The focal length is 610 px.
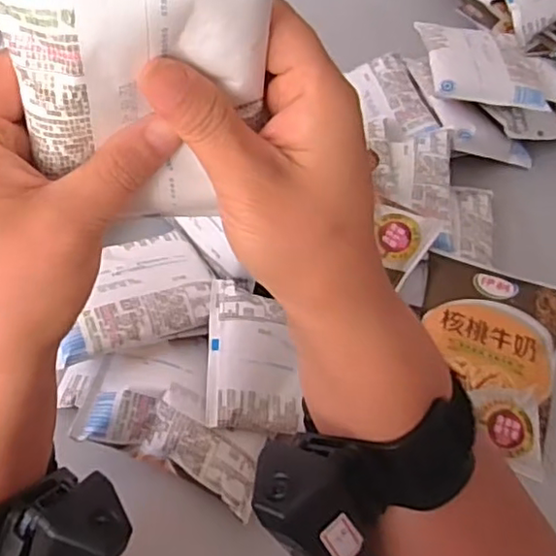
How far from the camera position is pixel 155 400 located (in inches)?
15.62

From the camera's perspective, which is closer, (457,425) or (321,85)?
(321,85)

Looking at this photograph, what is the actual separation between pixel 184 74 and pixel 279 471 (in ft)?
0.518

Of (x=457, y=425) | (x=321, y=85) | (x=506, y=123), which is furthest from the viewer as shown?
(x=506, y=123)

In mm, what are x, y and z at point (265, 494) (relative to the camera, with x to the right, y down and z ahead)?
(-7, 81, 251)

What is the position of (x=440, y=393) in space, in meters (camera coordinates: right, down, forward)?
(0.064, 0.045, 0.270)

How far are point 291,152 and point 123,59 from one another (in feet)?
0.215

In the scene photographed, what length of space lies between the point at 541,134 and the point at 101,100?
491mm

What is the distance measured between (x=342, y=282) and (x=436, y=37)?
1.489ft

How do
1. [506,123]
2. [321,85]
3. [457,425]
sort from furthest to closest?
[506,123]
[457,425]
[321,85]

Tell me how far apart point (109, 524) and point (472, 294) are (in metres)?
0.318

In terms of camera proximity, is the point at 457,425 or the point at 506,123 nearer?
the point at 457,425

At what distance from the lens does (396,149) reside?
52.2 centimetres

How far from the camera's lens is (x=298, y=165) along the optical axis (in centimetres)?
21.0

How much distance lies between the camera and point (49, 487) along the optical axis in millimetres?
264

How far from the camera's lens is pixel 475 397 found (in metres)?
0.443

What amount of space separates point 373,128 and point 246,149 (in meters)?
0.350

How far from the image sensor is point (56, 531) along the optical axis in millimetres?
237

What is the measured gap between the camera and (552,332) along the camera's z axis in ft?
1.524

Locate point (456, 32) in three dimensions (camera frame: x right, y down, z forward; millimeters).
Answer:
(172, -243, 590)

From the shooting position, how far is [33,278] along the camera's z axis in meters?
0.202

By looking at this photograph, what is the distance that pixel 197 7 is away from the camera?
180 millimetres
